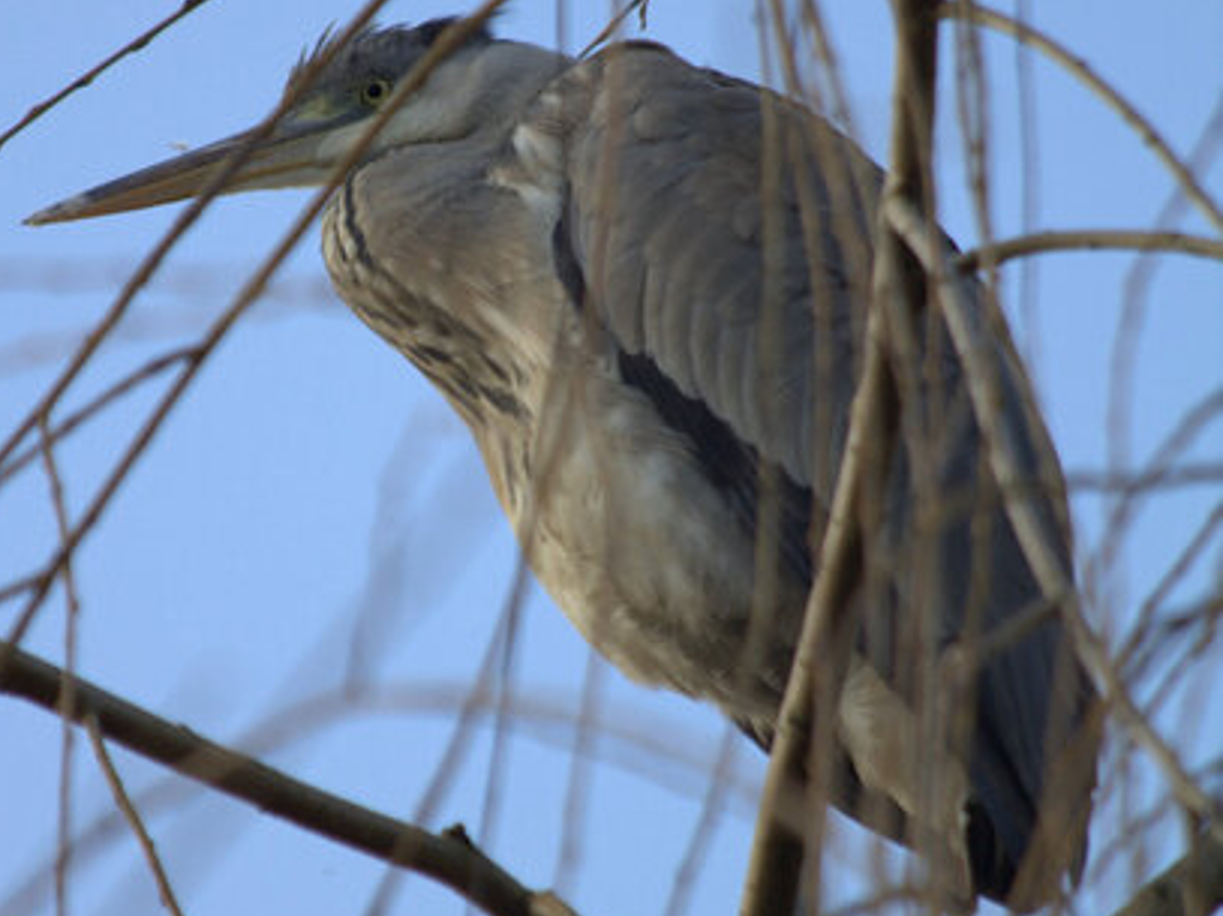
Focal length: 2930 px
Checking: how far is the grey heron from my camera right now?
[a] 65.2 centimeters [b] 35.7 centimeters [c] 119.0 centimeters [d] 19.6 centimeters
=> c
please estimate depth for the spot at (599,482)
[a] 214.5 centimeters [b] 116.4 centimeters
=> b
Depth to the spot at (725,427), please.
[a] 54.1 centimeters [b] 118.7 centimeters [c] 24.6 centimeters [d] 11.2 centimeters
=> b
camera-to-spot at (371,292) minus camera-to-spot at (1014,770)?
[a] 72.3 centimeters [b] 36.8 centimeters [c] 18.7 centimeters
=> c
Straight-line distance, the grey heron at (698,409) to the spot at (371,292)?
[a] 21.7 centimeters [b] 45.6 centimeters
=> a
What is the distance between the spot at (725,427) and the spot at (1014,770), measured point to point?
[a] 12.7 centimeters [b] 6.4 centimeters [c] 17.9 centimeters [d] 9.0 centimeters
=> c
